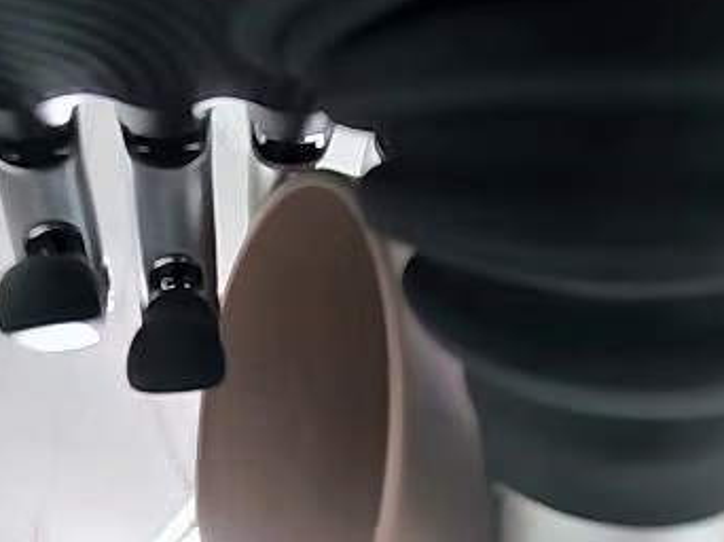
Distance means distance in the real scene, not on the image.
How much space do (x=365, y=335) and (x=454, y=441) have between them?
0.064 meters

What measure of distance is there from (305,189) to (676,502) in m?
0.084

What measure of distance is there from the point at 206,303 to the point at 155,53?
0.220 ft

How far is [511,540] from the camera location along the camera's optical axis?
0.261ft

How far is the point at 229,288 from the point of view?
156mm

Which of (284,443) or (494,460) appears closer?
(494,460)

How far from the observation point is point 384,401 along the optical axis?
0.157m

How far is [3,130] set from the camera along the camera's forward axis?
10.7cm

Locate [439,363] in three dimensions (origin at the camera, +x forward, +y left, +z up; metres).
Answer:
(0.092, -0.010, -0.013)

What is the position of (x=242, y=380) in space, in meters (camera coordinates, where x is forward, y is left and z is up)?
(0.165, 0.031, -0.028)

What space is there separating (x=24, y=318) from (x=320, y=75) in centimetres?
8.5

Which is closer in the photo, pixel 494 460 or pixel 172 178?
pixel 494 460

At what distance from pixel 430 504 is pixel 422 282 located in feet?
0.109

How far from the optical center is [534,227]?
0.190 ft

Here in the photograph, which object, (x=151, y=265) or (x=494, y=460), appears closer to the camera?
(x=494, y=460)

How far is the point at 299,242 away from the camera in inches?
5.54

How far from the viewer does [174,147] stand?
0.126 m

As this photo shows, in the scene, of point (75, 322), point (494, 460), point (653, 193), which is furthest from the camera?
point (75, 322)

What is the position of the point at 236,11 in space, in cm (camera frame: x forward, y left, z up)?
(7.1, 1.3, 2.5)

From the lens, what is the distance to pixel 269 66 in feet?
0.278

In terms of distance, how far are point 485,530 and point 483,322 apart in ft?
0.128

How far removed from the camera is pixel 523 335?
6.4 cm

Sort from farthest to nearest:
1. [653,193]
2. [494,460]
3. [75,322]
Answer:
1. [75,322]
2. [494,460]
3. [653,193]
